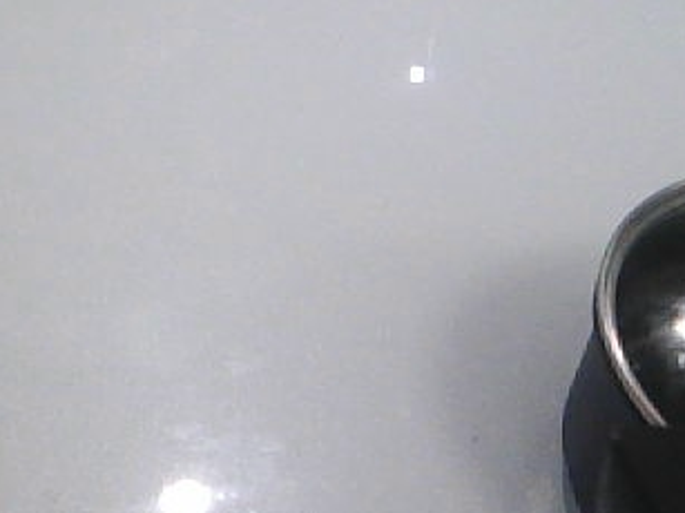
Q1. pixel x=237, y=221 further than 43 inches from cam
Answer yes or no.
A1. No

Q2. From the camera's point of view, is pixel x=273, y=369 more than 7.9 inches away? Answer yes or no.
A2. Yes

Q3. What depth would a depth sensor at the camera report for pixel x=364, y=112?
A3. 23.4 inches

Q4. Of pixel x=619, y=34 and pixel x=204, y=277, which is a longer way from the camera?
A4. Pixel x=619, y=34

Q5. Find the distance between pixel x=545, y=68 and the camera.
A5. 24.8 inches

Q6. What is the depth value of pixel x=326, y=50?
A6. 24.7 inches

